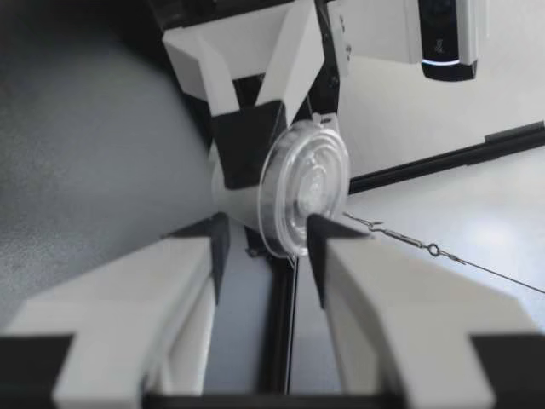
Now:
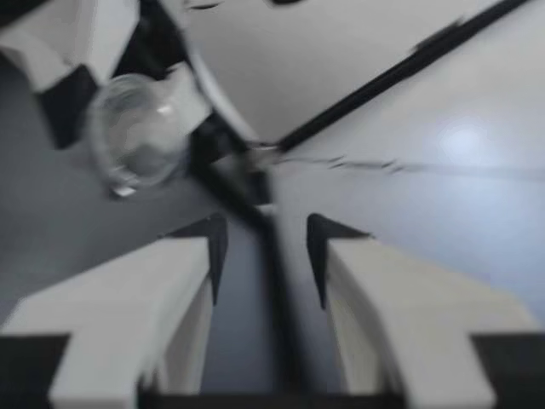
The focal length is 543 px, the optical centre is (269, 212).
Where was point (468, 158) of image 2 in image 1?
[509, 266]
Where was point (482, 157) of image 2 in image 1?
[523, 269]
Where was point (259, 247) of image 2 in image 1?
[270, 286]
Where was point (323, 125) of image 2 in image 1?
[368, 184]
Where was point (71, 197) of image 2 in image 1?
[116, 188]
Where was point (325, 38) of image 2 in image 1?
[396, 101]
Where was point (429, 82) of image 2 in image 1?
[488, 177]
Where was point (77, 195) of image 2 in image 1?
[123, 188]
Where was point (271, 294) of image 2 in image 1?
[270, 339]
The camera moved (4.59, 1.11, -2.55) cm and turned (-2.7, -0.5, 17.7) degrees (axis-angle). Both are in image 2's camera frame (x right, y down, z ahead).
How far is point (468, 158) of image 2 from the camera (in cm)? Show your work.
In image 1: (509, 266)
Lens distortion: small
Without the rotation = (509, 266) rotated by (2.7, 0.5, -17.7) degrees = (516, 164)
Shift in x = 516 - 468 = 48 px
Pixels from centre = 516 - 269 = 247 px
Depth = (focal length * move right - pixels from centre * move ahead) / shift = (543 * 4.59 - 247 * (-2.55)) / 48 = (2492.37 - (-629.85)) / 48 = 3122.22 / 48 = 65.0 cm
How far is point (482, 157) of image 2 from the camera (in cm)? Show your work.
In image 1: (523, 269)
Lens distortion: small
Without the rotation = (523, 269) rotated by (2.7, 0.5, -17.7) degrees = (530, 163)
Shift in x = 530 - 482 = 48 px
Pixels from centre = 530 - 269 = 261 px
Depth = (focal length * move right - pixels from centre * move ahead) / shift = (543 * 4.59 - 261 * (-2.55)) / 48 = (2492.37 - (-665.55)) / 48 = 3157.92 / 48 = 65.8 cm
